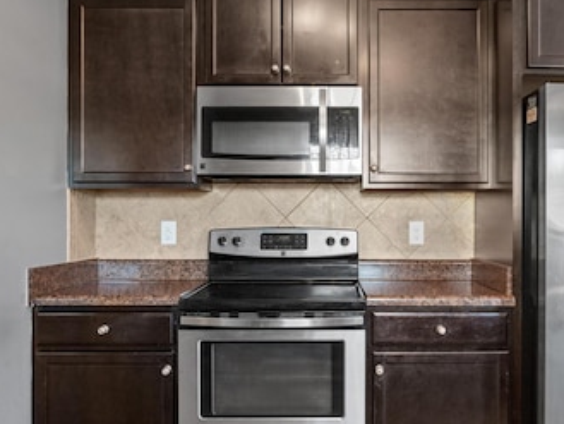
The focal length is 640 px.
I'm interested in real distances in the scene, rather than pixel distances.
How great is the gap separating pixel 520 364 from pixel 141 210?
2.03m

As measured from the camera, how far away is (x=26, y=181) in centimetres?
266

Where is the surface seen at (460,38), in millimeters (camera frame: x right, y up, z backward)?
(830, 802, -2925)

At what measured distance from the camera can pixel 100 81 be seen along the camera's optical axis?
3070 millimetres

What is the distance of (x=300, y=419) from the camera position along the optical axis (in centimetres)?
256

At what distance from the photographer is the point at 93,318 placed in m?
2.68

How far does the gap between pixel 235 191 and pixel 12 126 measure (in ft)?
3.81

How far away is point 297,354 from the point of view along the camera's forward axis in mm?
2592

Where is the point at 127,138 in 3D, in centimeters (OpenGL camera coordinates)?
(-71, 34, -306)

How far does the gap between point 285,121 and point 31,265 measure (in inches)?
49.1

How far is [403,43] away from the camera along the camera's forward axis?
9.71 feet

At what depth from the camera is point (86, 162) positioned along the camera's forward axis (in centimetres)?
308

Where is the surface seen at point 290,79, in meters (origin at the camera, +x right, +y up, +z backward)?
(0.05, 0.61, -2.99)

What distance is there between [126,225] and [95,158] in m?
0.48

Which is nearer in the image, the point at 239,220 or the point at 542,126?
the point at 542,126

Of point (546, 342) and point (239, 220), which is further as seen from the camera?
point (239, 220)

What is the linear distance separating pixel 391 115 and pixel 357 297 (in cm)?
89

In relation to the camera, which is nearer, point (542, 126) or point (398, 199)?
point (542, 126)

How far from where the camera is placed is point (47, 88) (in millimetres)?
2871

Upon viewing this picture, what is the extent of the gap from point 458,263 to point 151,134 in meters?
1.65

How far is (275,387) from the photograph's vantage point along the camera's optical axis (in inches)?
102
